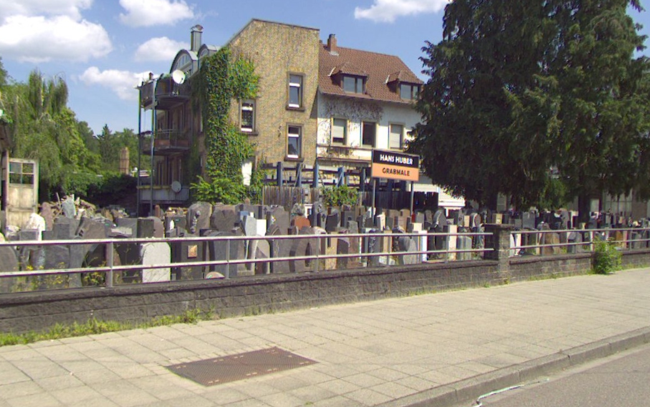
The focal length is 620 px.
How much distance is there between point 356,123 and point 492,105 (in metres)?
15.0

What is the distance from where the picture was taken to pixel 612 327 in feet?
25.5

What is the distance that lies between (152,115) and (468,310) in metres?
34.2

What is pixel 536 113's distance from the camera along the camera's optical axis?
24.1 meters

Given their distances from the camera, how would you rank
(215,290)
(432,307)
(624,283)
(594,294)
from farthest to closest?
(624,283)
(594,294)
(432,307)
(215,290)

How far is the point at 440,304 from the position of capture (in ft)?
28.6

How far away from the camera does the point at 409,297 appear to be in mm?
9115

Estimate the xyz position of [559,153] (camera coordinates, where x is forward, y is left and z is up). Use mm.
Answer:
(23302, -8457, 1735)

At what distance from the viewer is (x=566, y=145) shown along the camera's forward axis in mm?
23238

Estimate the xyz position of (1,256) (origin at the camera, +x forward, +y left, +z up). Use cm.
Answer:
(806, 440, -69)

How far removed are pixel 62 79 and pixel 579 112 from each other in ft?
114

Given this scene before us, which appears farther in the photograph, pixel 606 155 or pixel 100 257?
pixel 606 155

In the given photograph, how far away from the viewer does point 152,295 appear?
254 inches

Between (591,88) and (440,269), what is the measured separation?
15.9 m

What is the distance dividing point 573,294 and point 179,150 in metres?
33.1

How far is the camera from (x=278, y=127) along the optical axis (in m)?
38.1

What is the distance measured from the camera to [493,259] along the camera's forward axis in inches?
441

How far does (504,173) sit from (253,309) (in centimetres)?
2013

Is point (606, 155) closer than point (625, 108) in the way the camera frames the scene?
No

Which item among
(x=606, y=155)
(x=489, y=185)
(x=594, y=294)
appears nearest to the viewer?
(x=594, y=294)

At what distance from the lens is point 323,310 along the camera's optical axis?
7.81 metres

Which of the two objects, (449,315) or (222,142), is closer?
(449,315)

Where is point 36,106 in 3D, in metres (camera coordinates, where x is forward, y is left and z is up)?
(42.04, 20.30, 6.56)
